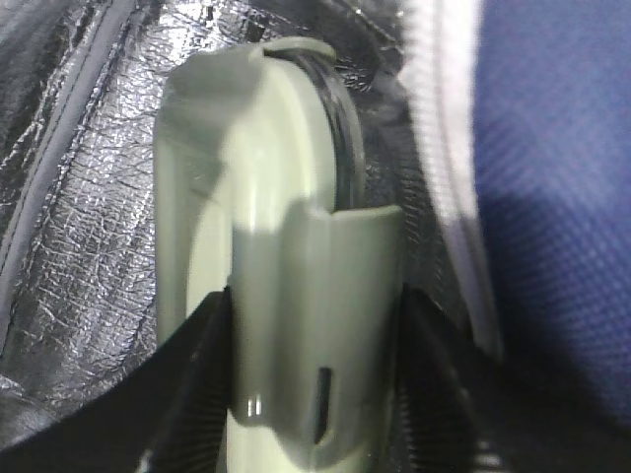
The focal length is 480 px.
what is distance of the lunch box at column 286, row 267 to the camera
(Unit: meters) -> 0.096 meters
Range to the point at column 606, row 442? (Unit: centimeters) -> 6.1 centimeters
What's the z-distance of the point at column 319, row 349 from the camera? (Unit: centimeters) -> 9.9 centimeters
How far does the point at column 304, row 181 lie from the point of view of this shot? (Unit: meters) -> 0.100 meters
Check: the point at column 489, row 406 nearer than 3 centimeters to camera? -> nope
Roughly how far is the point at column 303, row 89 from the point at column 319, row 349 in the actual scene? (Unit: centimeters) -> 5.5 centimeters
